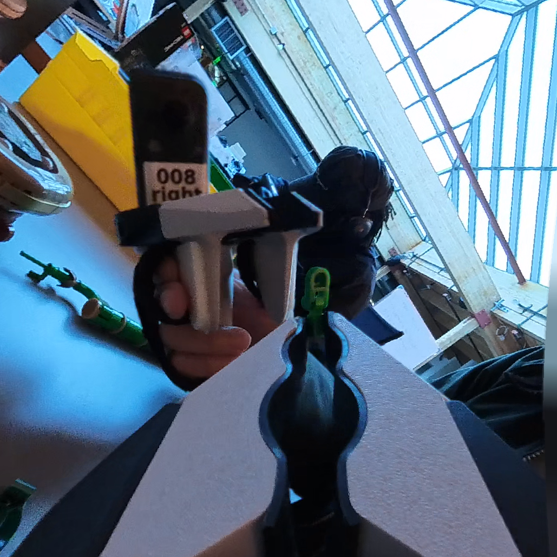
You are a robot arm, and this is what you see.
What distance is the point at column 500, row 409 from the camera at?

About 34.3 cm.

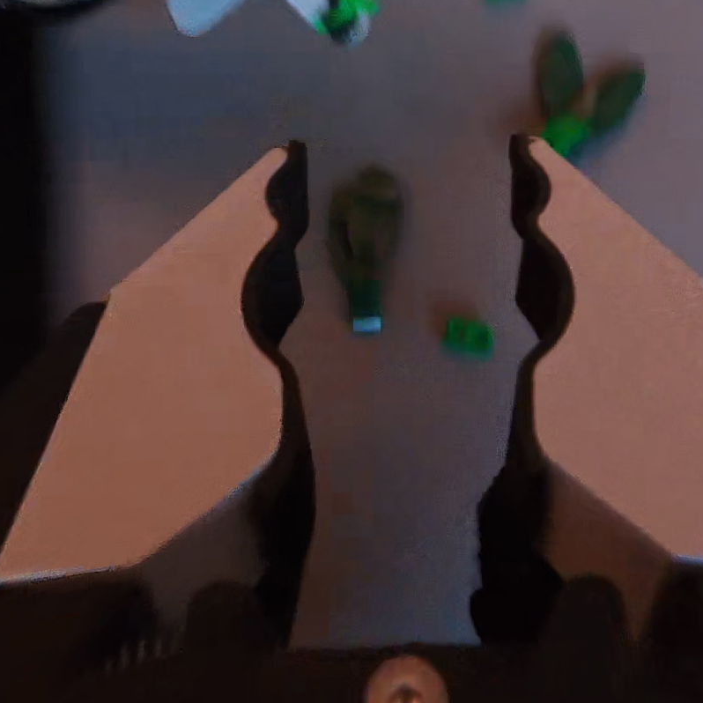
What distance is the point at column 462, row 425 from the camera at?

About 19.9 cm.

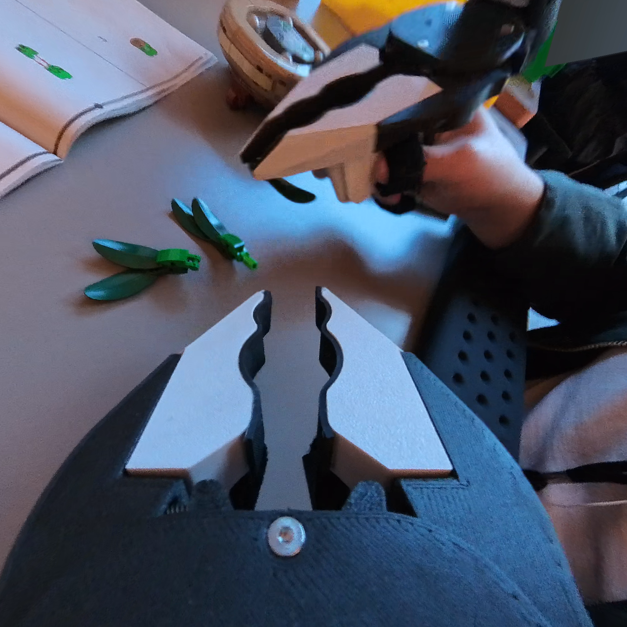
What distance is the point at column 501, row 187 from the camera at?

About 25.4 cm.

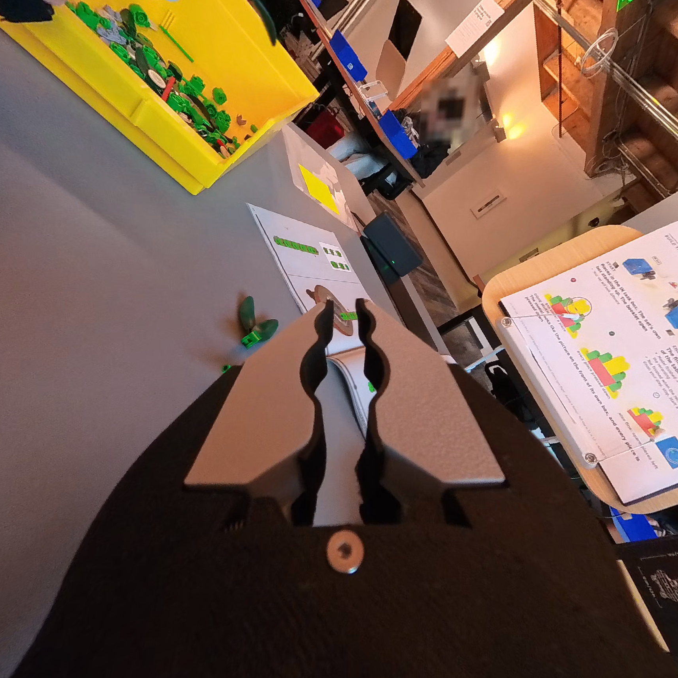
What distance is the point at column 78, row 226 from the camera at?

About 19.8 cm.

